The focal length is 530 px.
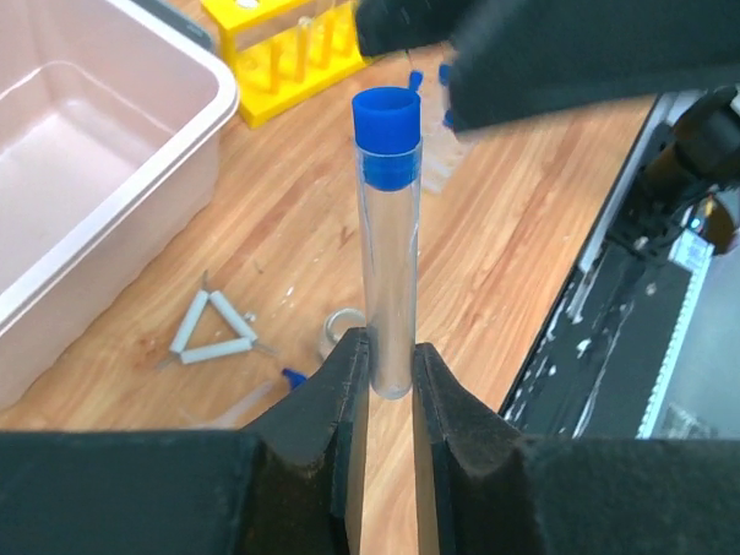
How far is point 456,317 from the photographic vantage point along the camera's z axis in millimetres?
489

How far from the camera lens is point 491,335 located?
489 millimetres

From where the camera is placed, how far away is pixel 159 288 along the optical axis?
1.476 ft

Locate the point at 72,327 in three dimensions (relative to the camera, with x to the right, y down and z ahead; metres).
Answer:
(-0.216, 0.037, 0.393)

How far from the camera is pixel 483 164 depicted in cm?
56.2

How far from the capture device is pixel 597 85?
84 millimetres

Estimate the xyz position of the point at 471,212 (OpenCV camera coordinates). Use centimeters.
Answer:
(10.3, -6.6, 53.6)

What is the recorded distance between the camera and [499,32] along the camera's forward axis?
0.247 feet

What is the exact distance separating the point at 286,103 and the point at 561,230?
1.023ft

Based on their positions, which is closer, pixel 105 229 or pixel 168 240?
pixel 105 229

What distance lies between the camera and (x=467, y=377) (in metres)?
0.468

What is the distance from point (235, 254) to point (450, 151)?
0.810 feet

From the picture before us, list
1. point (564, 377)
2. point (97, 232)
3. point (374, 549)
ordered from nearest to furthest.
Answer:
1. point (97, 232)
2. point (374, 549)
3. point (564, 377)

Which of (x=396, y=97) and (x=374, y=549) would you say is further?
(x=374, y=549)

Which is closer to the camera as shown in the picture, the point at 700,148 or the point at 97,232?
the point at 97,232

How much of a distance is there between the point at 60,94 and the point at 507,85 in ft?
1.706

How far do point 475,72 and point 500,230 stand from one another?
0.471m

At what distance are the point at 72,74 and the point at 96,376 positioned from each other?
0.263 m

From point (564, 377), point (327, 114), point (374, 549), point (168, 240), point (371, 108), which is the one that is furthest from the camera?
point (327, 114)

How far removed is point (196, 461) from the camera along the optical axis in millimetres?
33

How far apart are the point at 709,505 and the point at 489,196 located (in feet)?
1.761

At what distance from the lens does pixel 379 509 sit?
1.358 feet

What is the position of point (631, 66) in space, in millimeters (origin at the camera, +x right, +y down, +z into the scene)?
(42, -34, 83)
